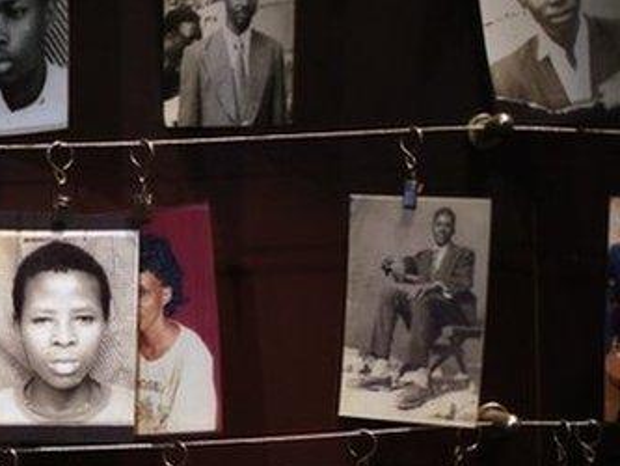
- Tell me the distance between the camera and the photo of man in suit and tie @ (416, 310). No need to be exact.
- 1.2 meters
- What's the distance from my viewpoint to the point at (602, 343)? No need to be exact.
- 1.2 meters
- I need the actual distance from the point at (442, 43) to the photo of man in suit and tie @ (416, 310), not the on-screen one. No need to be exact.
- 0.2 meters
